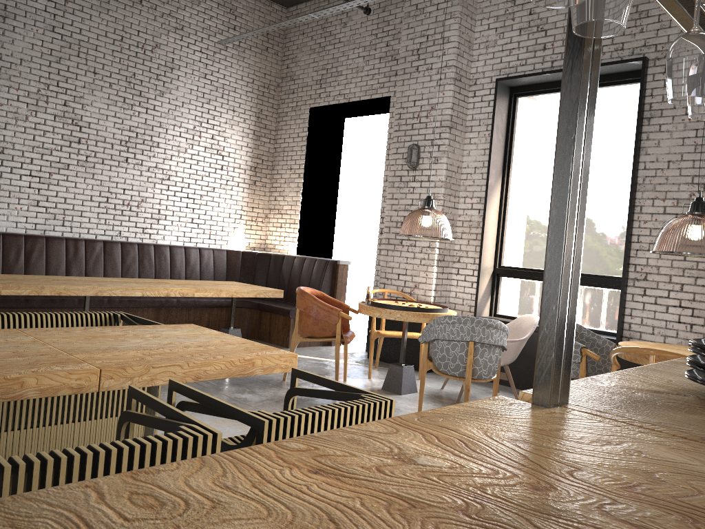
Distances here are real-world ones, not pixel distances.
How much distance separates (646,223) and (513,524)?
5687 mm

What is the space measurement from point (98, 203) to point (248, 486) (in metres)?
7.75

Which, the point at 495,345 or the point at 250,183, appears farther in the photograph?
the point at 250,183

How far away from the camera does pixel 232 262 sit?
28.1 feet

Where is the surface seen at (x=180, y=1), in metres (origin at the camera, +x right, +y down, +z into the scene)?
(-2.34, -3.41, 8.32)

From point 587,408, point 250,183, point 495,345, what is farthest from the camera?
point 250,183

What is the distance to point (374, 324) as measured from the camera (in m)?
6.27

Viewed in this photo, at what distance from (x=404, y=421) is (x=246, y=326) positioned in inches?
290

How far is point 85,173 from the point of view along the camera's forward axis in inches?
298

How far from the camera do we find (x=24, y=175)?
7073 millimetres

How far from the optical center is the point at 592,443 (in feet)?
3.09

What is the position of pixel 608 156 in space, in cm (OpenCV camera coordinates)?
(262, -98, 625)

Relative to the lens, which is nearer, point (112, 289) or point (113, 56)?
point (112, 289)

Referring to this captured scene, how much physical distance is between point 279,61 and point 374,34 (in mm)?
1971

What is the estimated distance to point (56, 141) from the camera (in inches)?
287

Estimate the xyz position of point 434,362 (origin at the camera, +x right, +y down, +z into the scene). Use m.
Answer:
(0.62, 0.84, 4.63)

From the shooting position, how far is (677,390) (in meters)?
1.46

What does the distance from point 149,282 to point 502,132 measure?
13.9 feet

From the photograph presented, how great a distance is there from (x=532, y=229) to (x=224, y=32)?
526 centimetres

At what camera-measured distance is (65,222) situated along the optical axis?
7429 millimetres

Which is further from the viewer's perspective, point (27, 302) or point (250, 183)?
point (250, 183)

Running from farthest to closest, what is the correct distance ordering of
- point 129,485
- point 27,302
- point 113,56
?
point 113,56 → point 27,302 → point 129,485

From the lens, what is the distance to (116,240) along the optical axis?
7.62 m
